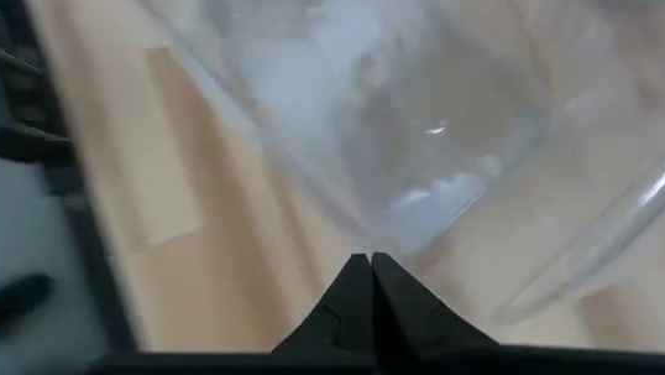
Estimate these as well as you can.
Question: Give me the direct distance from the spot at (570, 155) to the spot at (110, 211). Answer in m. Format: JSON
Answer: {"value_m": 0.267}

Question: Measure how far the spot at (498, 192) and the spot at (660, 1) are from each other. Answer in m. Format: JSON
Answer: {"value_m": 0.155}

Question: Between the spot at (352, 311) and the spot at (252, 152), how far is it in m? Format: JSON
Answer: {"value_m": 0.174}

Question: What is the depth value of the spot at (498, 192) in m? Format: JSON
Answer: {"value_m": 0.231}

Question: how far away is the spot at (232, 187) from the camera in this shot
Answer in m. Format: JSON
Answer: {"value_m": 0.231}

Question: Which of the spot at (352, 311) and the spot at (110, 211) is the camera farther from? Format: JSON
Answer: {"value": "spot at (110, 211)"}

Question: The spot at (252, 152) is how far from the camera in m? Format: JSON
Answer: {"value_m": 0.233}

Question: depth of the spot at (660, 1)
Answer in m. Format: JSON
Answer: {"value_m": 0.248}

